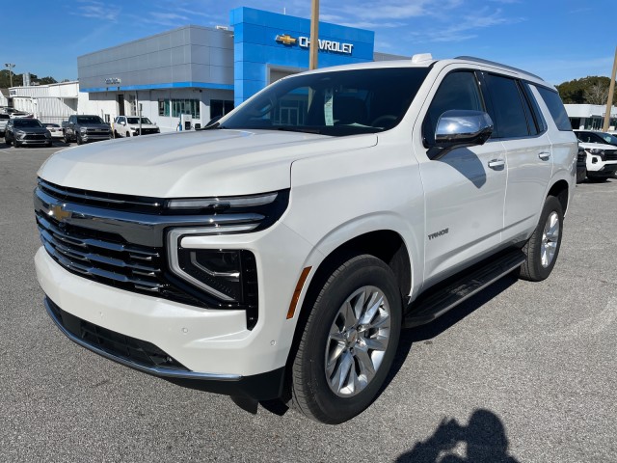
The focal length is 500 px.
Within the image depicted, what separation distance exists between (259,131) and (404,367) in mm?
1882

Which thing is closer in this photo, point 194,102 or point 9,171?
point 9,171

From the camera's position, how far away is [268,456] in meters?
2.51

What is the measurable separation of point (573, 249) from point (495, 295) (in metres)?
2.71

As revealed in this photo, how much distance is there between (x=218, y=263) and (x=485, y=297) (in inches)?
138

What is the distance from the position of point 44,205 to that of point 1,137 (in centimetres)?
4042

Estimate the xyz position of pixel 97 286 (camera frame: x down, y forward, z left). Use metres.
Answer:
(0.27, 2.42, 1.01)

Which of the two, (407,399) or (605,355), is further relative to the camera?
(605,355)

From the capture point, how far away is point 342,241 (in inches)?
97.0

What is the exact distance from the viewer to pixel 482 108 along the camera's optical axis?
3955mm

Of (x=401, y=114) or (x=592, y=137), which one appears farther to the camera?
(x=592, y=137)

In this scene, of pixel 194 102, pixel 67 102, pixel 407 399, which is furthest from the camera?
pixel 67 102

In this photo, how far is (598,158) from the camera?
16234mm

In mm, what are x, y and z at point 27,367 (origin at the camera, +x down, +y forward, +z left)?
(897, 3336, 1861)

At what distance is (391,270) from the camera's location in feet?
9.75

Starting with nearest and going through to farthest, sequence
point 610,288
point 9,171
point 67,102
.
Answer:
1. point 610,288
2. point 9,171
3. point 67,102

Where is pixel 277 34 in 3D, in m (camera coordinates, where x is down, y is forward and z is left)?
(-12.77, 32.62, 2.03)

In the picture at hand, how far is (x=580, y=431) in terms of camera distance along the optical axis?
275cm

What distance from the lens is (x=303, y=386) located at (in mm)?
2457

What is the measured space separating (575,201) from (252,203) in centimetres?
1193

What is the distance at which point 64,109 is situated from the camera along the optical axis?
6506 centimetres

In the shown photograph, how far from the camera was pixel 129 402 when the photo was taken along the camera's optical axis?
2.95 metres

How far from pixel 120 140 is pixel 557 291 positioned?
435 cm
